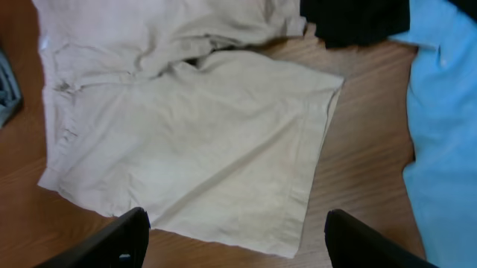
(1) Relative to where the hand is now, is the beige cloth @ column 184, row 140 left or right? Answer in a sentence.
Solution: For alignment with the beige cloth @ column 184, row 140, the direction of travel is left.
(2) How far must you still advance to be level with the black garment @ column 355, row 21 (millimetres)? Answer in a sentence.
Solution: Along the tool axis, the black garment @ column 355, row 21 sits beyond the tool tip by 226 millimetres.
(3) tcp to the beige cloth @ column 184, row 140 along the approach axis, how far
In millimetres, please. Answer in a sentence.
Solution: Counting only the direction the gripper points, the beige cloth @ column 184, row 140 is ahead of the jaw tips by 277 millimetres.
(4) The black garment @ column 355, row 21: lateral and vertical shift needed to align the TCP (millimetres)? Answer in a sentence.
Solution: The lateral and vertical move bringing the gripper in line with the black garment @ column 355, row 21 is 132 millimetres to the right and 73 millimetres up.
